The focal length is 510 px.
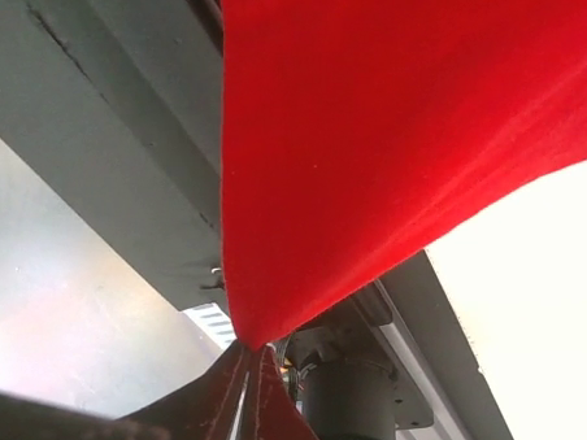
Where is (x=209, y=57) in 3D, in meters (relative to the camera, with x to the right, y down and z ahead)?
(-0.036, -0.068, 0.215)

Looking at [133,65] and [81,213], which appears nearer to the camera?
[133,65]

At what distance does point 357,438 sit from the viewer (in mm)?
343

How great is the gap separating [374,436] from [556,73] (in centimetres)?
25.0

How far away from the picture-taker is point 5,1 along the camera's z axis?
0.616ft

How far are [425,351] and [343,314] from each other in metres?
0.11

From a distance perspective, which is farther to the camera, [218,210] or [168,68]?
[218,210]

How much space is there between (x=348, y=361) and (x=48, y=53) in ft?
0.94

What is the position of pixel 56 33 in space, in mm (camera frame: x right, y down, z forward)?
(-95, -75, 200)

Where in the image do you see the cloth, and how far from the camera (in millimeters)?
[420,96], 218 millimeters

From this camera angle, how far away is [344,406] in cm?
35.5

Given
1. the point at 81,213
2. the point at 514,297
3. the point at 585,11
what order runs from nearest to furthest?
the point at 585,11 → the point at 81,213 → the point at 514,297

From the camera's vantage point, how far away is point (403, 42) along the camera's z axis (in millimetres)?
210

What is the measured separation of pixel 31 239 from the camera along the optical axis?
12.76 inches

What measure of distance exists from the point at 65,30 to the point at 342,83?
11.4cm

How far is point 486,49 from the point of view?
0.21m

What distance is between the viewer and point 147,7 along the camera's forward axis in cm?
19.6

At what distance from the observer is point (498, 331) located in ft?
1.30
